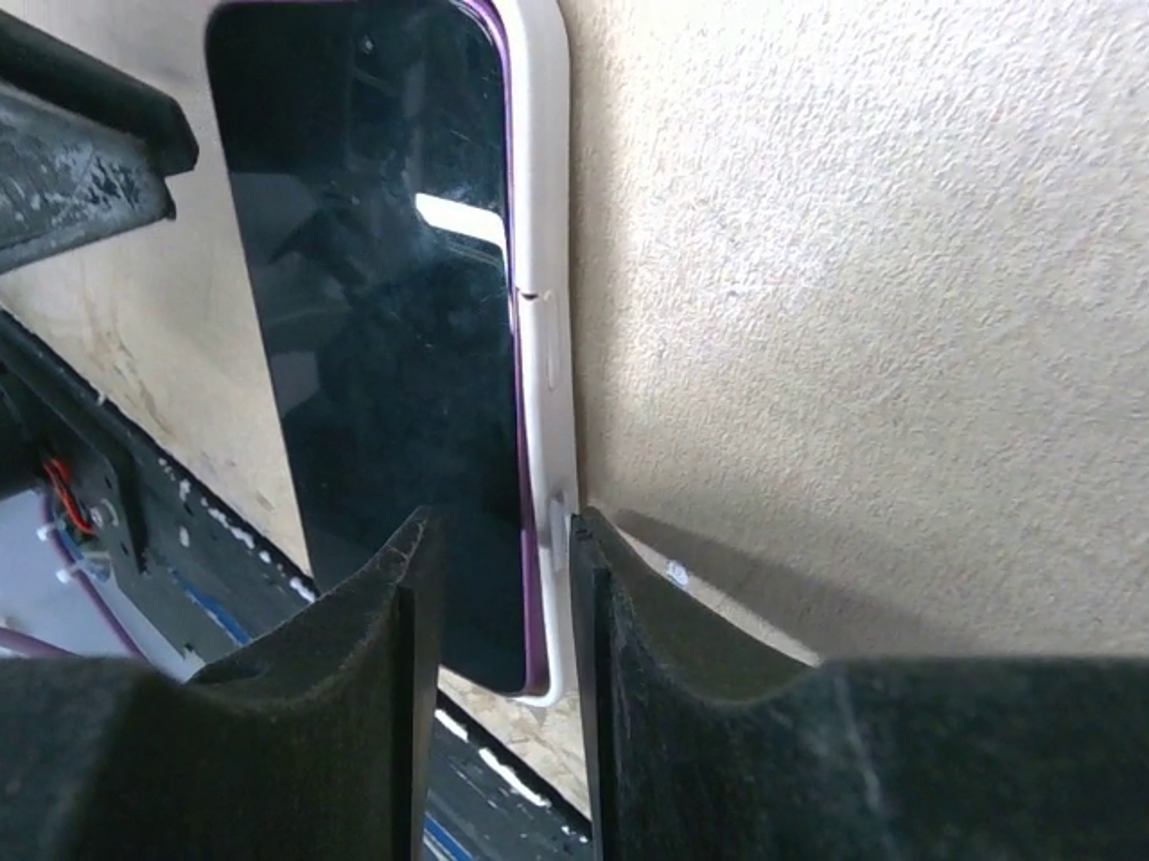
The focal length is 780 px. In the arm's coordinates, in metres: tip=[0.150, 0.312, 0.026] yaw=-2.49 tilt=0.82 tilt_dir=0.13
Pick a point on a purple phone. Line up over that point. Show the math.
Purple phone: at (356, 85)
Where the gripper would land: (513, 518)
Gap right in the picture ≈ -0.034 m
Gap up in the picture ≈ 0.075 m
Picture right, in the arm's axes = (cos(yaw), sin(yaw)) = (cos(-2.49), sin(-2.49)) = (-0.795, -0.606)
Picture up, in the arm's axes = (-sin(yaw), cos(yaw)) = (0.606, -0.795)
Move = gap right × picture right + gap up × picture up = -0.034 × (-0.795, -0.606) + 0.075 × (0.606, -0.795) = (0.072, -0.039) m
Goal = tip + move = (0.150, 0.312) + (0.072, -0.039) = (0.222, 0.273) m
Length of the move = √(0.072² + (-0.039)²) = 0.082 m
Lined up already (within 0.02 m)? 0.082 ≥ 0.02, so no
